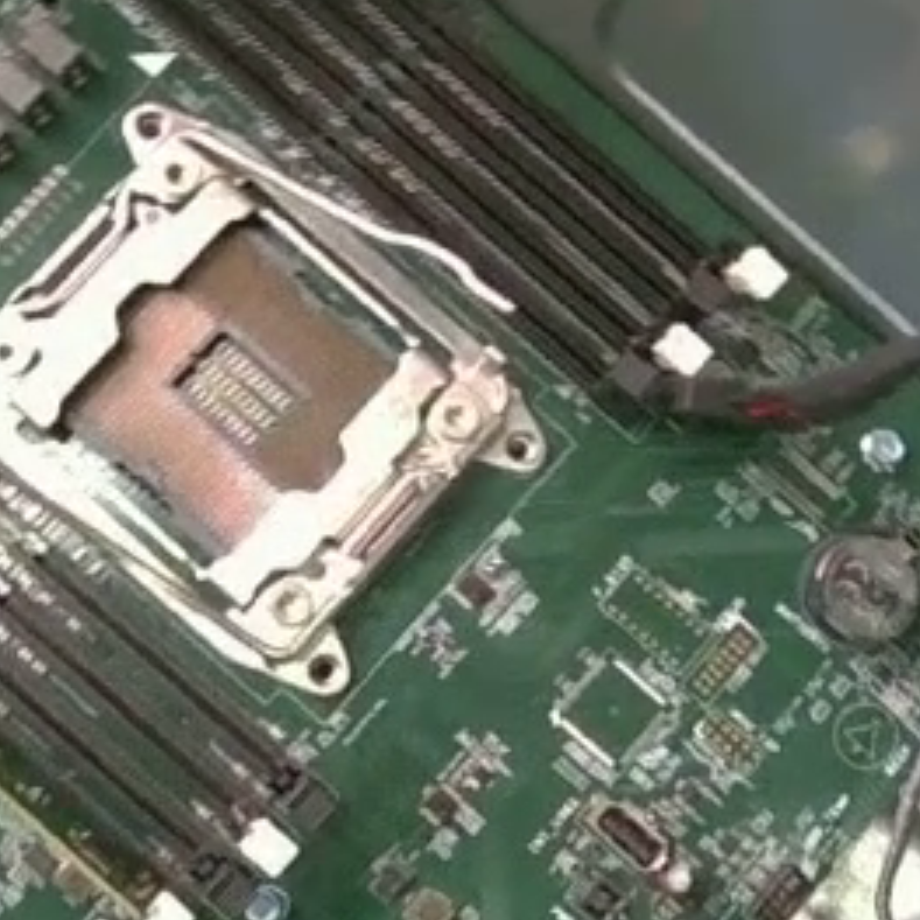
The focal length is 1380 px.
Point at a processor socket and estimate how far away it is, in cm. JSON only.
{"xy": [218, 383], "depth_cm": 25.9}
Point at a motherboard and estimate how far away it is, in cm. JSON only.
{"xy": [54, 613], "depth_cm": 25.4}
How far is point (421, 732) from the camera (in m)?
0.258
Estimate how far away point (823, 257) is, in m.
0.263
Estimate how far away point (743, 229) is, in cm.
27.0
